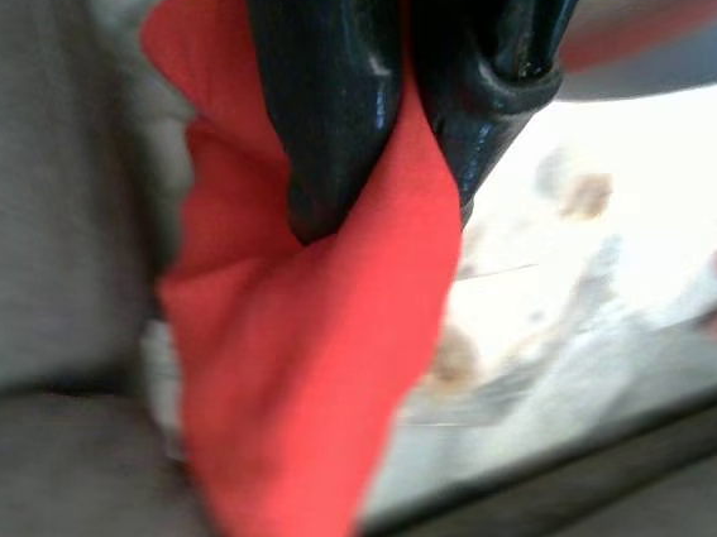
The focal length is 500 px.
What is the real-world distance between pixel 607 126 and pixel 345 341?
3.170ft

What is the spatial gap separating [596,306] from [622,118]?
39.3 cm

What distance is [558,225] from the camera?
931 mm

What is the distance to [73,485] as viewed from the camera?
19.4cm

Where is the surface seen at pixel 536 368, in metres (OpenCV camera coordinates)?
(0.380, 0.213, 1.064)

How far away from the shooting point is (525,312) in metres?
0.983

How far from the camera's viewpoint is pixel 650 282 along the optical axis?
1.111 meters

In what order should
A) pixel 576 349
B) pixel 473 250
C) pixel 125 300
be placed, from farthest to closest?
1. pixel 576 349
2. pixel 473 250
3. pixel 125 300

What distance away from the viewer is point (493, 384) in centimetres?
102.7

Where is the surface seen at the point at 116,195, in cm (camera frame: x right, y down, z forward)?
(-12.9, -3.9, 26.9)

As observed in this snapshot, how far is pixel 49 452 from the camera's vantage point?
20.0 centimetres

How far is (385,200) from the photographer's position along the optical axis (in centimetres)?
6.3

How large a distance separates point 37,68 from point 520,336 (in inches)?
37.05

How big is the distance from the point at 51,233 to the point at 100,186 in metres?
0.036

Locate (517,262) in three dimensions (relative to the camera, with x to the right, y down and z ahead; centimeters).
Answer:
(29.4, -1.2, 92.4)

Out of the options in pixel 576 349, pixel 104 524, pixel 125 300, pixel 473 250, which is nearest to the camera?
pixel 104 524

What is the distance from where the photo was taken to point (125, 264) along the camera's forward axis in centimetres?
27.7

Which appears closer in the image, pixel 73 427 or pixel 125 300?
pixel 73 427

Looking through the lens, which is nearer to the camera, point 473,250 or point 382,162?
point 382,162

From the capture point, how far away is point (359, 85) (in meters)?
0.056

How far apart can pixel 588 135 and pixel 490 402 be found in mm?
555

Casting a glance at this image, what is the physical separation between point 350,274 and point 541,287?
0.977 metres

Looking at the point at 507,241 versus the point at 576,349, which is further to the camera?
the point at 576,349
